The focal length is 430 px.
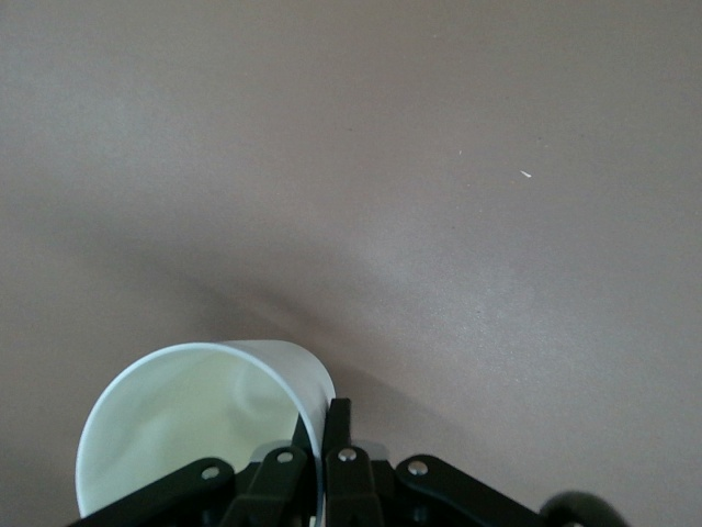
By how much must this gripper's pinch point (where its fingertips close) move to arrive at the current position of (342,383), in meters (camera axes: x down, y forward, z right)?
(0.007, 0.074, 0.005)

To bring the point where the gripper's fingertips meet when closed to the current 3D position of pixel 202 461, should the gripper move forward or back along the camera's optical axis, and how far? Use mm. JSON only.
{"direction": "back", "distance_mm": 53}

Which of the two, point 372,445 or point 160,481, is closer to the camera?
point 160,481

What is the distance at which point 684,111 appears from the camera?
24.1cm

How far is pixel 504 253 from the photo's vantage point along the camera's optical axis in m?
0.240

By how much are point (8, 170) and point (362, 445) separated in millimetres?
266

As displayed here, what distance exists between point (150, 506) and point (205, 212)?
0.590 ft

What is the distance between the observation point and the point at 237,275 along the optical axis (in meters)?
0.245

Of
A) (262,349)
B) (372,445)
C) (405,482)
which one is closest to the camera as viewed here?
(405,482)

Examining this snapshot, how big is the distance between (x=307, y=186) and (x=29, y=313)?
18.1cm

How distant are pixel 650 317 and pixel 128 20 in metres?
0.354

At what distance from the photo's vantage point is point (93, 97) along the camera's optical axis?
0.256 m

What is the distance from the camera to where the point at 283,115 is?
0.251 meters

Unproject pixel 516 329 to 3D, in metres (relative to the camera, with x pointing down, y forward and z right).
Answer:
(0.036, 0.237, 0.091)

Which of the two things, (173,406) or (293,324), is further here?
(293,324)

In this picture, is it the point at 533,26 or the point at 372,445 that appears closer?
the point at 372,445

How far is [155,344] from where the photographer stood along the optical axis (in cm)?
24.4

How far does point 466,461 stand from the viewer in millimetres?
233

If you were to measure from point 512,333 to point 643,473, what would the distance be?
0.335 feet

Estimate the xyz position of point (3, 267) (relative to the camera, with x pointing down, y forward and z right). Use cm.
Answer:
(0.1, 25.1, -20.9)

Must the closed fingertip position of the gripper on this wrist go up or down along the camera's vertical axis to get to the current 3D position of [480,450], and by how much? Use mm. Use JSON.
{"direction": "down", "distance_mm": 42}

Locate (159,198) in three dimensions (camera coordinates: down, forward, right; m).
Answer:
(-0.040, 0.250, -0.115)

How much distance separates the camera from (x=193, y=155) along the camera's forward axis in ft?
0.824

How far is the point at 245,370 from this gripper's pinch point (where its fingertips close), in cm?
6.6

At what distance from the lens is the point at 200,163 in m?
0.251

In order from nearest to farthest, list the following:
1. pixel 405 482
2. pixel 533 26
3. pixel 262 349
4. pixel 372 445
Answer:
pixel 405 482
pixel 262 349
pixel 372 445
pixel 533 26

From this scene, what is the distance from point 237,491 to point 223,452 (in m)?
0.089
